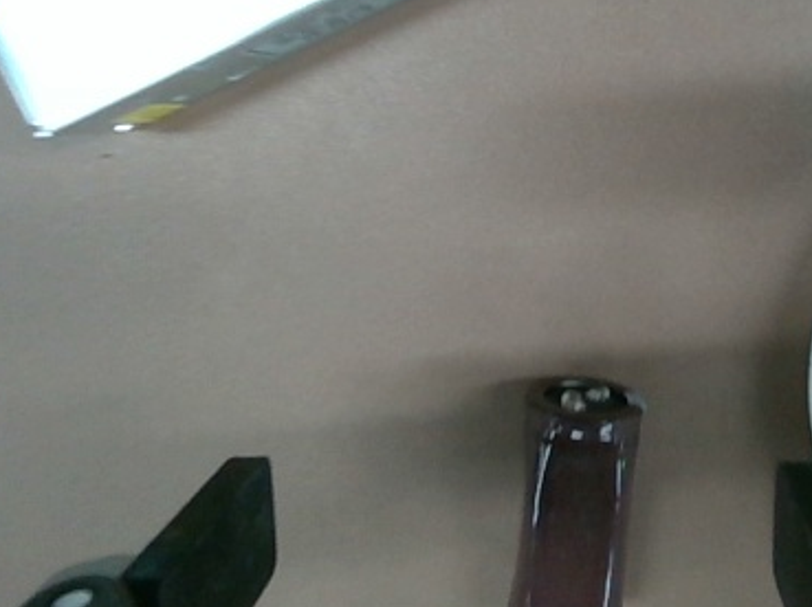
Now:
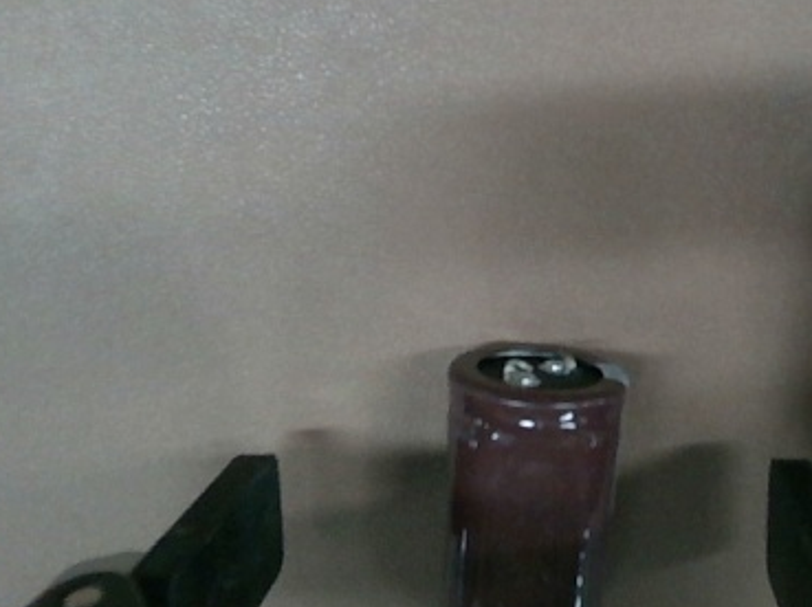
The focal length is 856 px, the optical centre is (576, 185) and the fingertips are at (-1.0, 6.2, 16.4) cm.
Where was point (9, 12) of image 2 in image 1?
[220, 140]
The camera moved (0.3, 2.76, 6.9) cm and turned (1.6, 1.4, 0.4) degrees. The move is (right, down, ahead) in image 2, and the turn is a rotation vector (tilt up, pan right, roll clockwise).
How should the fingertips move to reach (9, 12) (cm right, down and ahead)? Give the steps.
Same point in image 1: (220, 140)
Lens distortion: small
With the camera's turn undone = (220, 140) rotated by (-1.6, -1.4, -0.4) degrees = (195, 166)
Disparity in x = 195 - 9 = 186 px
Pixels from centre = 195 - 576 = -381 px
Depth = (focal length · move right - pixels from centre · move ahead) / disparity = (856 · 0.3 - (-381) · 6.9) / 186 = (256.8 - (-2628.9)) / 186 = 2885.7 / 186 = 15.5 cm
Right of the camera = (x - centre x) · depth / focal length = (9 - 576) · 15.5 / 856 = -10.3 cm
Down from the camera = (y - centre y) · depth / focal length = (12 - 185) · 15.5 / 856 = -3.1 cm
Offset = (right, down, depth) - fingertips = (-10.3, -3.1, 15.5) - (-1.0, 6.2, 16.4) = (-9.3, -9.3, -0.9) cm
Would the fingertips close on that exact spot? no
